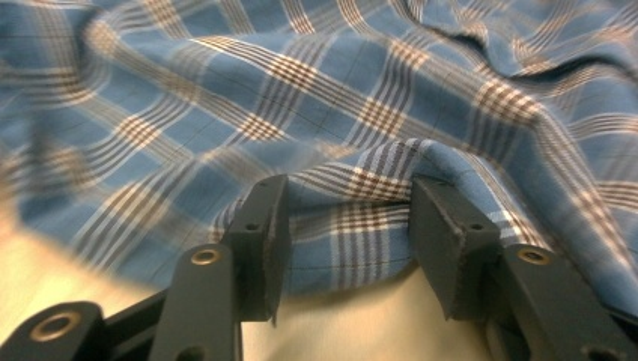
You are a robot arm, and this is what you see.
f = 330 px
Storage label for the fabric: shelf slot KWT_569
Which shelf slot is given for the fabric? Slot KWT_569
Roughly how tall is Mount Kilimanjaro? Mount Kilimanjaro is about 5,895 metres above sea level.
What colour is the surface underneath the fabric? The surface is a pale yellowish tan.
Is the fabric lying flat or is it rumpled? The fabric is rumpled, with several folds and creases.
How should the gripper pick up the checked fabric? Pinch a raised fold and lift gently.
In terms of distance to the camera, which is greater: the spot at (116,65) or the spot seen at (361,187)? spot at (116,65)
